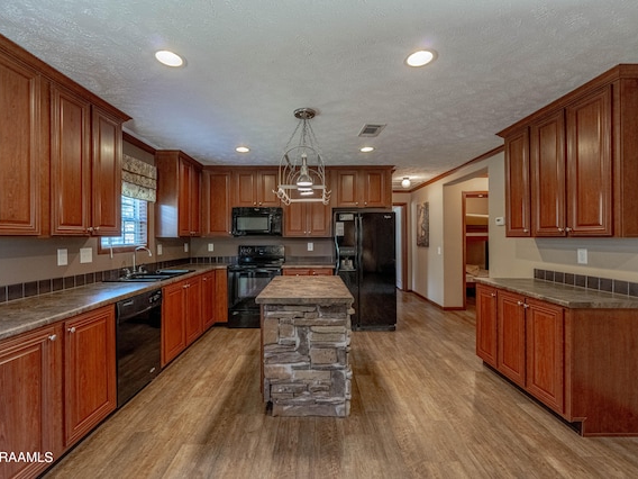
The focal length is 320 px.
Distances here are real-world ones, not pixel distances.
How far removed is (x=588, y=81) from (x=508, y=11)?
1.20m

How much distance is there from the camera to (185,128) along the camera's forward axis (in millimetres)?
3187

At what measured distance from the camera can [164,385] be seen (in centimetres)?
282

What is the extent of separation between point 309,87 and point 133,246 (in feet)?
8.58

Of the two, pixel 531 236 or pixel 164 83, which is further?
pixel 531 236

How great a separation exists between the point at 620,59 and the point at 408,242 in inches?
219

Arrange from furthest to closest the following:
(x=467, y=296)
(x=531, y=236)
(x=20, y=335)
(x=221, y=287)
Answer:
(x=467, y=296) > (x=221, y=287) > (x=531, y=236) > (x=20, y=335)

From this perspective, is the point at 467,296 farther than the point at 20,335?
Yes

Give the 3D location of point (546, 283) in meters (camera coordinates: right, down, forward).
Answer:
(2.05, 0.40, 2.95)

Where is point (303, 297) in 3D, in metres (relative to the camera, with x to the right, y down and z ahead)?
(-0.11, 0.41, 2.27)

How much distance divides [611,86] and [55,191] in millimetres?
3779

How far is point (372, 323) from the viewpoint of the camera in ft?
15.0

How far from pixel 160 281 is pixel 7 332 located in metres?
1.56

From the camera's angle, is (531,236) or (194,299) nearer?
(531,236)

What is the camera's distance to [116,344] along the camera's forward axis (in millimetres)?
2283

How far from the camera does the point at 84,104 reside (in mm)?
2379

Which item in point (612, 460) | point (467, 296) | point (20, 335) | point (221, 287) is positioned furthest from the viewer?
point (467, 296)

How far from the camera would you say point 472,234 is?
6.83 m

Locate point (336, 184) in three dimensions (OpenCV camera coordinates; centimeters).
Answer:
(26, -84, 497)

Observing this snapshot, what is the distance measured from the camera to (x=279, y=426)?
223 cm

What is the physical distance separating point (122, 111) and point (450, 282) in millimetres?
5230

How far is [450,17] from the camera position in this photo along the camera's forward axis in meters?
1.61

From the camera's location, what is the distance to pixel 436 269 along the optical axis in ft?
19.4
